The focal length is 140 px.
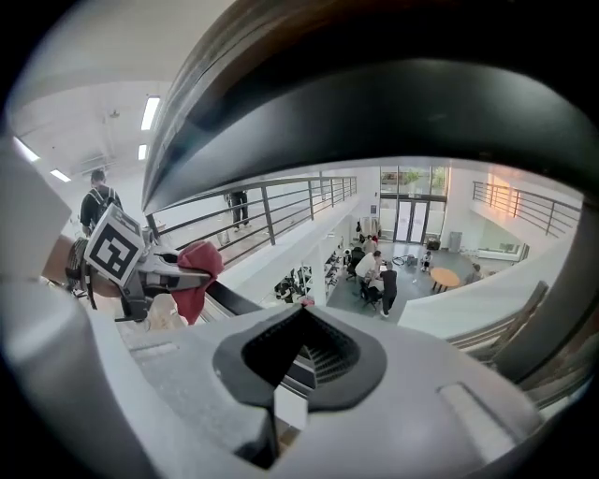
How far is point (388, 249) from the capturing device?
651.3 cm

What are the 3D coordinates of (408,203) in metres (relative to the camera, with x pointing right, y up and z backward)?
(5.295, 1.690, -6.089)

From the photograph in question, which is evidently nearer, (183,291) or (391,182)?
(183,291)

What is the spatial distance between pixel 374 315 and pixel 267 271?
11.637 feet

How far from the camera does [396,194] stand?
621.9 centimetres

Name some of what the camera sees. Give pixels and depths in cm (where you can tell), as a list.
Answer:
- cloth (195, 291): 20.6 cm
- handrail (393, 104)

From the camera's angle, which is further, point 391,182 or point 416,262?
point 391,182

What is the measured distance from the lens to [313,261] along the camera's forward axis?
318.4 cm

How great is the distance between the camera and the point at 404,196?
6.070 metres

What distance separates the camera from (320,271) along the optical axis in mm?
3248

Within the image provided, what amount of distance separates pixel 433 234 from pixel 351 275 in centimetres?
538.4

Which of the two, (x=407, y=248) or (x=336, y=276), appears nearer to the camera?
(x=336, y=276)

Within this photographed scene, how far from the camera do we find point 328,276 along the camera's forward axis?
4060 mm

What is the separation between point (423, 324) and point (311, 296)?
316.3 centimetres

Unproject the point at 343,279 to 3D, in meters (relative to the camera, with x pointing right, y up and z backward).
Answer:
(1.492, -1.580, -5.017)

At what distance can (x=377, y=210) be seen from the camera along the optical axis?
6.738 m

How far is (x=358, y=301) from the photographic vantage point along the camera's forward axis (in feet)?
13.056

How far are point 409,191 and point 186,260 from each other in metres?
8.184
